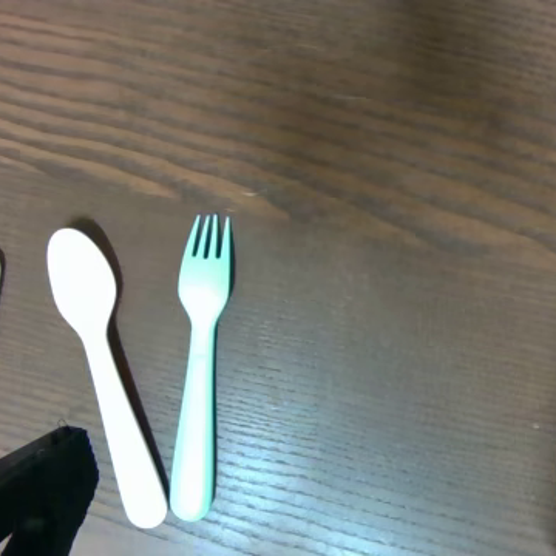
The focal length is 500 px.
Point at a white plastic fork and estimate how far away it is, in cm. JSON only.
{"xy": [204, 271], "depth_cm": 25.6}
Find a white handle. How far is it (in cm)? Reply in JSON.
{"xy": [139, 484], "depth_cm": 26.2}
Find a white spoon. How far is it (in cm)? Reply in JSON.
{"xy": [81, 275], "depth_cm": 25.9}
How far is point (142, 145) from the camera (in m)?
0.27
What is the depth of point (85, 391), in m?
0.27
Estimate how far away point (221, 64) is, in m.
0.27
